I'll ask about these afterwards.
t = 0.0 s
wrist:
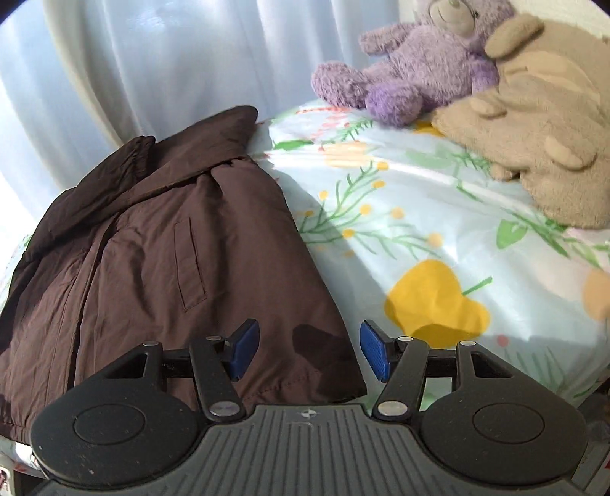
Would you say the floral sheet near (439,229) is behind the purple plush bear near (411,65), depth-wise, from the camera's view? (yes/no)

no

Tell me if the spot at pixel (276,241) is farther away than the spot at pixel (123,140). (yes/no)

no

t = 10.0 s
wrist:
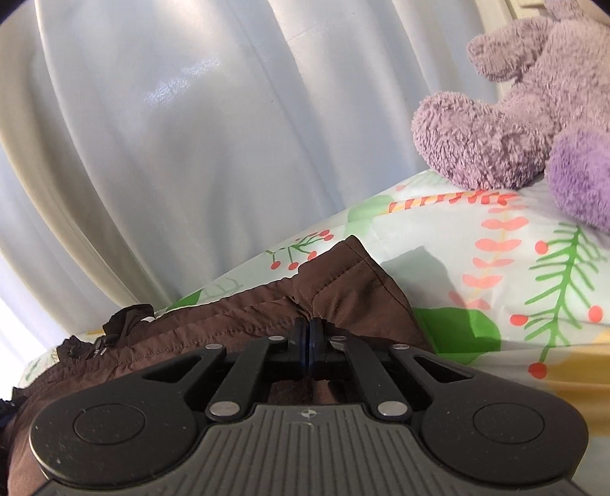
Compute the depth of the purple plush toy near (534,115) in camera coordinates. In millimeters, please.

Looks like 180 millimeters.

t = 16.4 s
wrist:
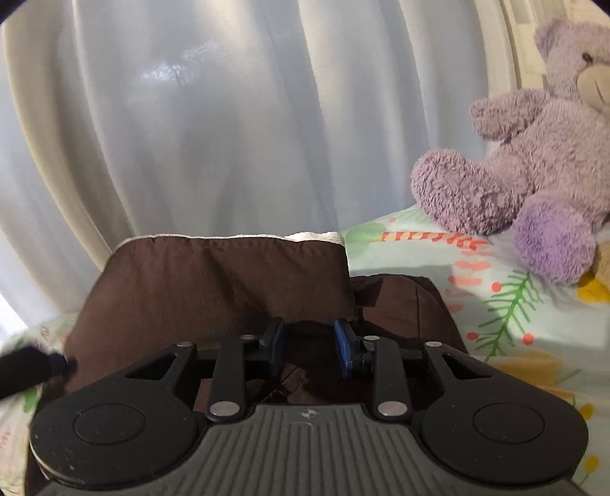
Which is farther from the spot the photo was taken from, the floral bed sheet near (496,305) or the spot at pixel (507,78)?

the spot at pixel (507,78)

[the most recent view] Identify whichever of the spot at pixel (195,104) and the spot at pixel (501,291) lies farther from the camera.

The spot at pixel (195,104), I'd say.

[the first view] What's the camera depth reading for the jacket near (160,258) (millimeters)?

The depth is 236 millimeters.

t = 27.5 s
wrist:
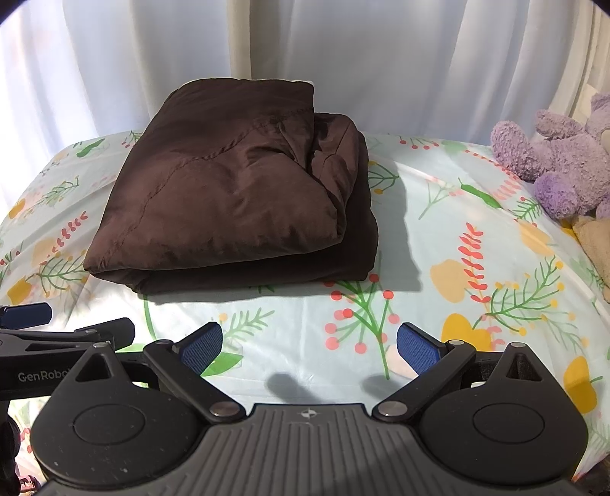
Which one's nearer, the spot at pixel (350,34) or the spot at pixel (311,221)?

It looks like the spot at pixel (311,221) is nearer.

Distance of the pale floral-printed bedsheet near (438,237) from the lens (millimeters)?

It's 337 millimeters away.

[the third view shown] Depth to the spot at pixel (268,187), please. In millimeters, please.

The camera is 440 millimeters from the spot at pixel (268,187).

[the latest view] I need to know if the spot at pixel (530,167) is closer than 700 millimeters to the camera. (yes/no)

yes

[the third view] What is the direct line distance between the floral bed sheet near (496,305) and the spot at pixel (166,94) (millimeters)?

~485 millimeters

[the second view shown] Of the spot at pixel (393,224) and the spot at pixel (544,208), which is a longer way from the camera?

Looks like the spot at pixel (393,224).

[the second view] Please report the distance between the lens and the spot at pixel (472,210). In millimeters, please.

About 192 millimeters from the camera.

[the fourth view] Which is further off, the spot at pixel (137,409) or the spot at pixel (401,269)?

The spot at pixel (401,269) is more distant.

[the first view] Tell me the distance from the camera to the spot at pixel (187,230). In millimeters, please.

Maybe 250 millimeters.

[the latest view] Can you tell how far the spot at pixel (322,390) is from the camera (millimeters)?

Approximately 225 millimeters.

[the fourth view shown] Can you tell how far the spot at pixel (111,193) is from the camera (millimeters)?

Somewhere near 262 millimeters.

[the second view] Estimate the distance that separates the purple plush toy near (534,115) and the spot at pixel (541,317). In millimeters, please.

About 207 millimeters.

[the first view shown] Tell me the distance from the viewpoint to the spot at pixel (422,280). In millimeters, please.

189 millimeters, roughly.

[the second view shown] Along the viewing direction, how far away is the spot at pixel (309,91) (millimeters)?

It's roughly 325 millimeters from the lens.

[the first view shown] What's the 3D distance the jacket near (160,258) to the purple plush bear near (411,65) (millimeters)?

Straight line: 477 millimeters.

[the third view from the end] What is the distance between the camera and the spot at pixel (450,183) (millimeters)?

Roughly 233 millimeters.

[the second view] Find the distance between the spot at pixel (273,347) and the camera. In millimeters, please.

Around 95 millimeters.

